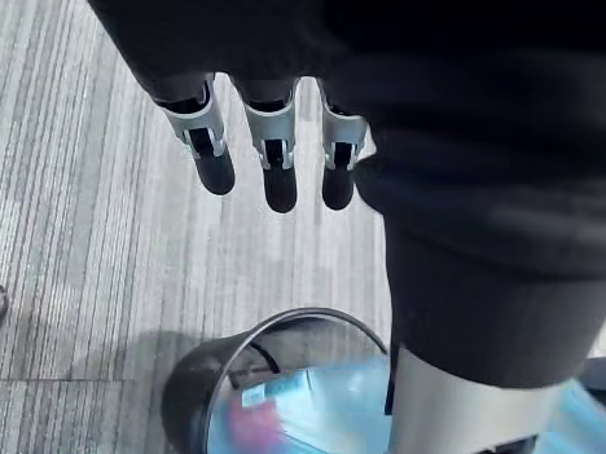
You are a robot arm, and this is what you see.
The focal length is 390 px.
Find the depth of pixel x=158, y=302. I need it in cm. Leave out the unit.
53.6
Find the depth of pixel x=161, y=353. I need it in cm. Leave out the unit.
52.4
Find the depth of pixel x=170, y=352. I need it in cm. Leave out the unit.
52.8
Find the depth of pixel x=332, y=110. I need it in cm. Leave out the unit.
12.4
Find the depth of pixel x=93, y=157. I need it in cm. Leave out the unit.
54.8
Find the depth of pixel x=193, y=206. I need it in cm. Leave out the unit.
58.3
